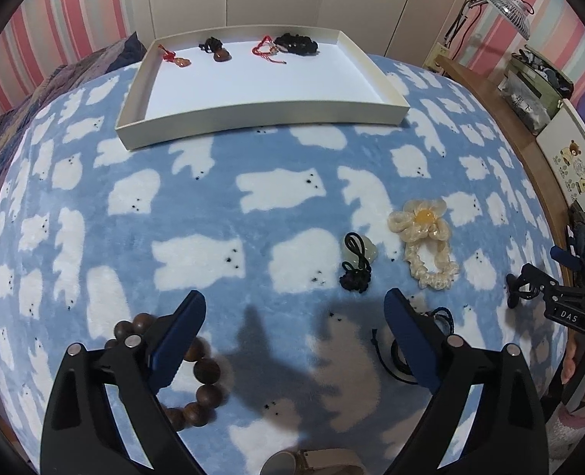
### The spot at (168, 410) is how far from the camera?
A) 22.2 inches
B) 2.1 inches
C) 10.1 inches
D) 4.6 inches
D) 4.6 inches

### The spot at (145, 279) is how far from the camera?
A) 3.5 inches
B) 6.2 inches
B) 6.2 inches

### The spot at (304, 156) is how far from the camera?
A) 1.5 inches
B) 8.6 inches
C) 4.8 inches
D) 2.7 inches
B) 8.6 inches

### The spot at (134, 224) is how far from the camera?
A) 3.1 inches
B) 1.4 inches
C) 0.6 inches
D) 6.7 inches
D) 6.7 inches

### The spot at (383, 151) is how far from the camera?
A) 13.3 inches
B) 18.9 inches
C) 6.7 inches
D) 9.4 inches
D) 9.4 inches

